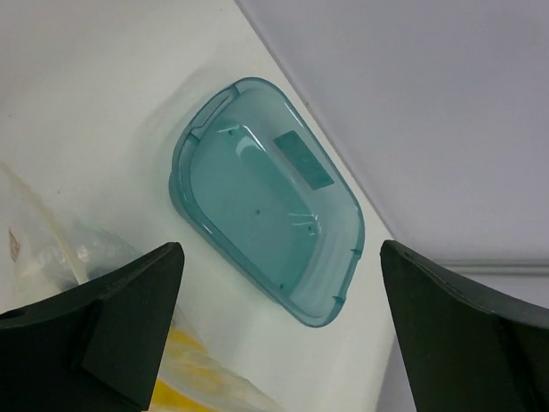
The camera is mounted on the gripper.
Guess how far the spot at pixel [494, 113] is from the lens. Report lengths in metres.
around 0.568 m

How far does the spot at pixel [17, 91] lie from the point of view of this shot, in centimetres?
around 35.8 cm

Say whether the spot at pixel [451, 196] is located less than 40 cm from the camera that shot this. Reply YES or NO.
NO

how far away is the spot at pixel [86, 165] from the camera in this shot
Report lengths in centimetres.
around 39.7 cm

